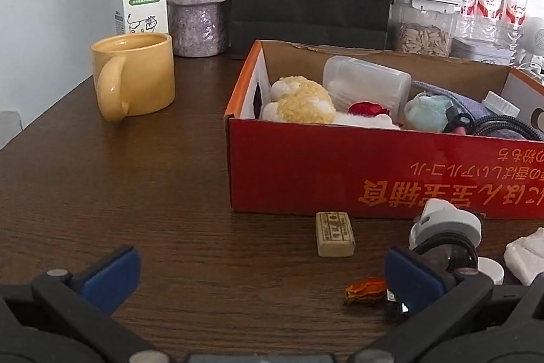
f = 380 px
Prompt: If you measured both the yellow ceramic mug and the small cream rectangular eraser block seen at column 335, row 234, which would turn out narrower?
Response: small cream rectangular eraser block

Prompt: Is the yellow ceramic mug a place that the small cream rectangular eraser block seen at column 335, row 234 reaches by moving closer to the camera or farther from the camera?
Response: farther

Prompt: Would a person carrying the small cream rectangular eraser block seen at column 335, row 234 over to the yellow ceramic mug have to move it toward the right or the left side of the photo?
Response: left

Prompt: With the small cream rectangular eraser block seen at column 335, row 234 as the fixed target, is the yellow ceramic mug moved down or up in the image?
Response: down

